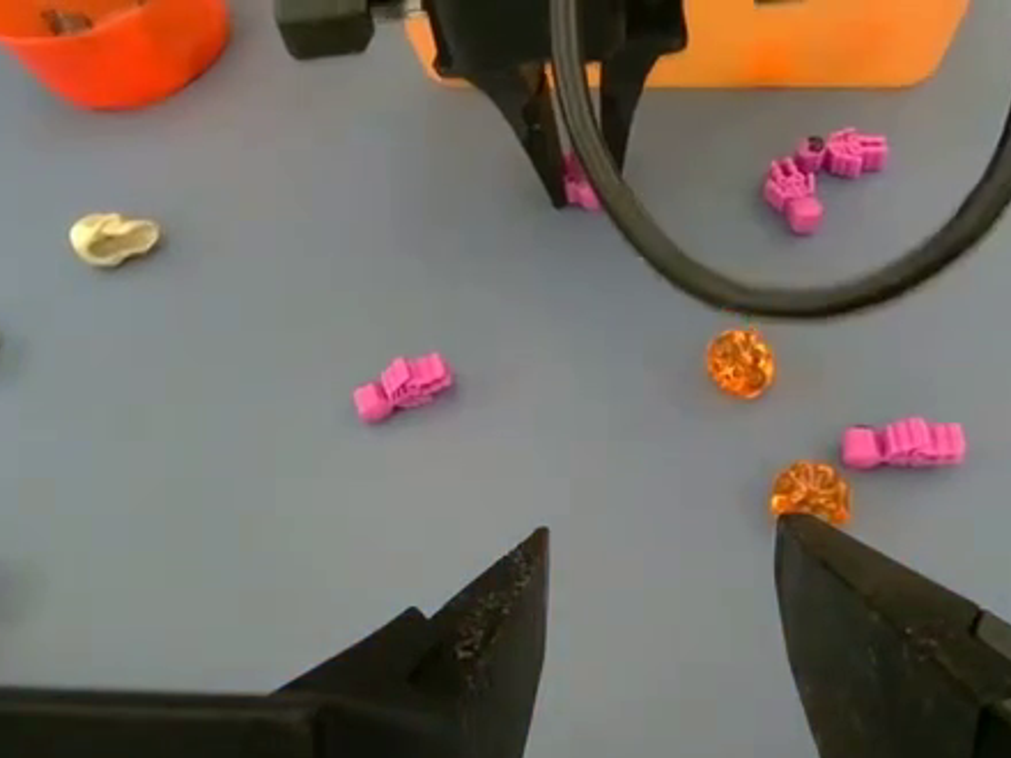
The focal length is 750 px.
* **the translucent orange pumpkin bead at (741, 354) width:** 2.2 centimeters
